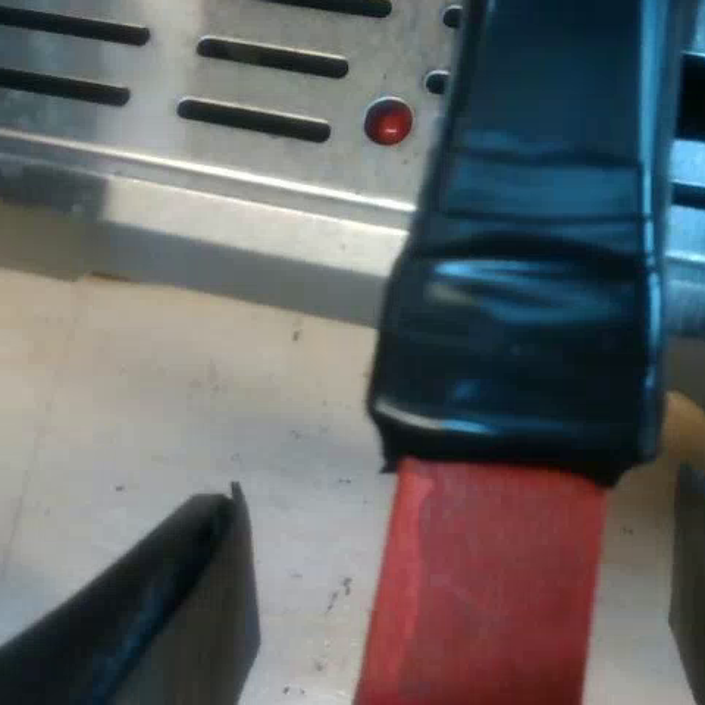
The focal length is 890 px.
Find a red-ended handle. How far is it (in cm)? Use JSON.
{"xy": [489, 588], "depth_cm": 8.2}
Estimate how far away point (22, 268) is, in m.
0.254
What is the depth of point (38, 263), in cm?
24.5
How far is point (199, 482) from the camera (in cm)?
24.5
